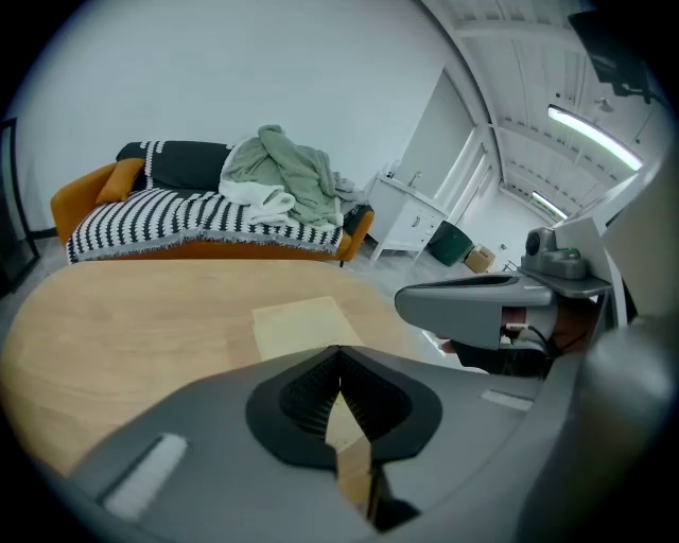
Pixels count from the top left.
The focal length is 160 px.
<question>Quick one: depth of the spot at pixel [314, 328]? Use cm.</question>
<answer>23.7 cm</answer>
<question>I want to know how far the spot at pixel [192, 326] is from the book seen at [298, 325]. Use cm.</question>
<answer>17.7 cm</answer>
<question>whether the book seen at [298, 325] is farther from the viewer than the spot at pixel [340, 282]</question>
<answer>no</answer>
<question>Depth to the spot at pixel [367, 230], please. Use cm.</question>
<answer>98.0 cm</answer>
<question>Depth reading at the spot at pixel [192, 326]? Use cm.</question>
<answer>19.7 cm</answer>
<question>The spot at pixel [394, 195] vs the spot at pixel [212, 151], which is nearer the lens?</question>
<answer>the spot at pixel [212, 151]</answer>
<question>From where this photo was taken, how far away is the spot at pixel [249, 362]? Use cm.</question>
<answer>19.9 cm</answer>
